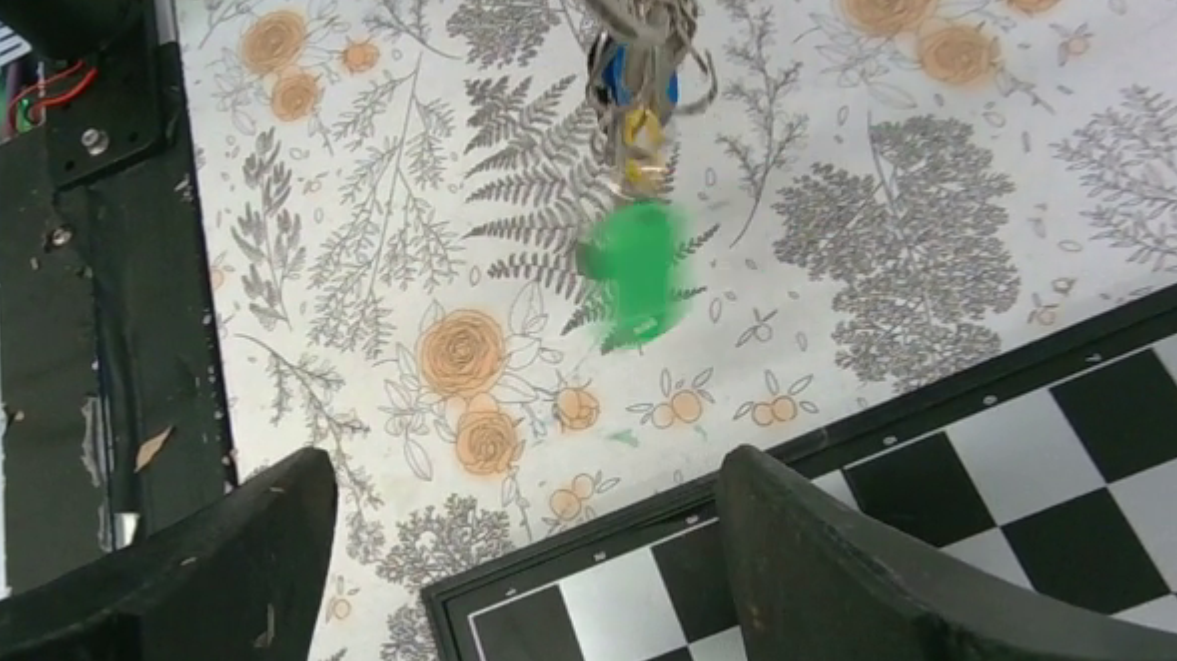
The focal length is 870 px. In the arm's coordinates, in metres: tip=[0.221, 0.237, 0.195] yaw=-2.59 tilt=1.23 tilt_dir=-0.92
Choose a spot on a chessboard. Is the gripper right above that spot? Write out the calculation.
Chessboard: at (1130, 464)
Going straight down, the gripper lands at: (662, 565)
Offset right in the picture: about 0.151 m
Offset up in the picture: about 0.027 m
Picture right, in the arm's axes = (cos(yaw), sin(yaw)) = (cos(-2.59), sin(-2.59)) = (-0.852, -0.524)
Picture up, in the arm's axes = (-sin(yaw), cos(yaw)) = (0.524, -0.852)
Move = offset right * picture right + offset up * picture up = 0.151 * (-0.852, -0.524) + 0.027 * (0.524, -0.852) = (-0.115, -0.102) m
New position = tip + move = (0.221, 0.237) + (-0.115, -0.102) = (0.106, 0.135) m
Distance to move = sqrt((-0.115)^2 + (-0.102)^2) = 0.154 m
Lined up (within 0.02 m)? 0.154 >= 0.02, so no
